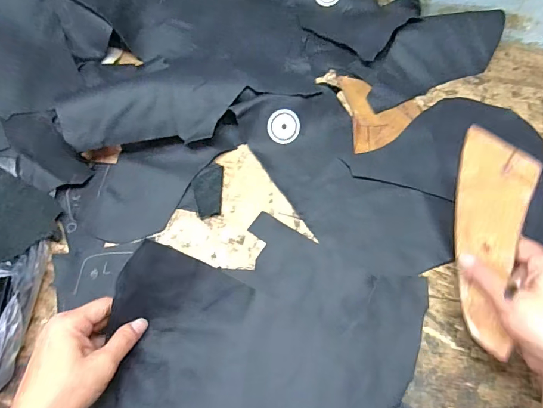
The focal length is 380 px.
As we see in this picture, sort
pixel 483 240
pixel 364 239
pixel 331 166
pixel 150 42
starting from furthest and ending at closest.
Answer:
pixel 150 42 > pixel 331 166 > pixel 364 239 > pixel 483 240

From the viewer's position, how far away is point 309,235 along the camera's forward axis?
0.411 meters

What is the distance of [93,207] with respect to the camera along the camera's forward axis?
425mm

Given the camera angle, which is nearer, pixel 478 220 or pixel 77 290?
pixel 478 220

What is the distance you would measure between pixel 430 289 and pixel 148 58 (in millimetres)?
465

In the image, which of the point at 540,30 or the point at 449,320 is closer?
the point at 449,320

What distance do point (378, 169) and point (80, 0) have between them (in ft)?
1.370

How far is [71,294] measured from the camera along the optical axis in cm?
38.0

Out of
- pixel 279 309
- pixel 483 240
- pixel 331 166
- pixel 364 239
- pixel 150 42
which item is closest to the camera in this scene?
pixel 483 240

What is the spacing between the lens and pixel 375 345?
356 millimetres

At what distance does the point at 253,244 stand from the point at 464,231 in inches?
8.08

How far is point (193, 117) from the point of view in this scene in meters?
0.437

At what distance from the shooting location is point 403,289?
0.378 meters

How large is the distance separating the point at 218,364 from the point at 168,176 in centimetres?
21.2

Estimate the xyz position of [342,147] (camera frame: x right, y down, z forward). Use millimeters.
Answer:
(87, -70, 463)

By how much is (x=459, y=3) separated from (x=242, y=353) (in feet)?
1.799

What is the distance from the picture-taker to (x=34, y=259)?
1.229ft

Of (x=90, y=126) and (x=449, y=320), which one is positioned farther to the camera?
(x=90, y=126)

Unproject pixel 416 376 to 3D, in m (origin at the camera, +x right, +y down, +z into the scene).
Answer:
(0.133, 0.158, 0.348)

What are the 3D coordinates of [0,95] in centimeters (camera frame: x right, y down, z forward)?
(-29.7, -11.9, 41.9)

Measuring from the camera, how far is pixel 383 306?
0.371 meters

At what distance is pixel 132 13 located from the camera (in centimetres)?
50.7

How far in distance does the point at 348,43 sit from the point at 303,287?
346mm
